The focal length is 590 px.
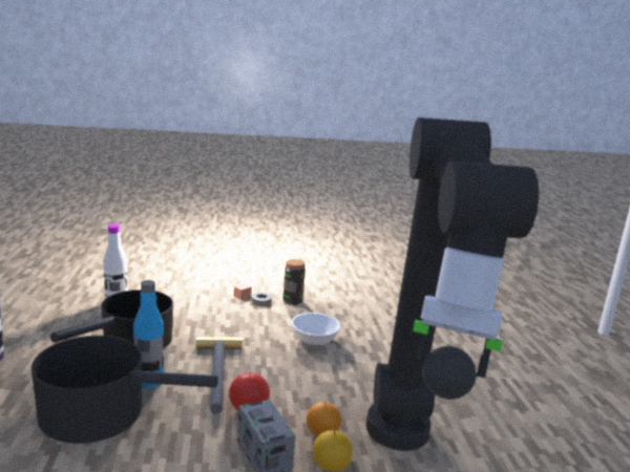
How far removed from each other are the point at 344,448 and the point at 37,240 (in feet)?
4.815

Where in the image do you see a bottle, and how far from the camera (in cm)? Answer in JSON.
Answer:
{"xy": [149, 331], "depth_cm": 117.9}

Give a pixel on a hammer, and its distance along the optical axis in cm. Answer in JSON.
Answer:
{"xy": [218, 365], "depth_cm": 128.4}

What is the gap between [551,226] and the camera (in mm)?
2689

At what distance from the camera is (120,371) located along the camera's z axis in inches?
47.36

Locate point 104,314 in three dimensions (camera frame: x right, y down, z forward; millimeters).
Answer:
(-488, 181, 1330)

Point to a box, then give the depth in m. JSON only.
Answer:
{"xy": [266, 438], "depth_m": 0.982}

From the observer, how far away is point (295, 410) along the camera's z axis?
1194 millimetres

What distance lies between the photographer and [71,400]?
100.6 centimetres

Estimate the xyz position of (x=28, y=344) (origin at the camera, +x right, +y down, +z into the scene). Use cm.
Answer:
(-67.5, 25.6, 134.6)

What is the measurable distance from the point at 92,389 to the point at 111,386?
3.3 cm

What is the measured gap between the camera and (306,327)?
1.516 m

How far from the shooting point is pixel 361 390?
1285 mm

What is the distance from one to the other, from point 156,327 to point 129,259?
780 millimetres

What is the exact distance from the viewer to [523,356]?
1499 mm

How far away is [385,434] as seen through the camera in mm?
1098

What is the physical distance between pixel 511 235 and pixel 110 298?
39.71 inches
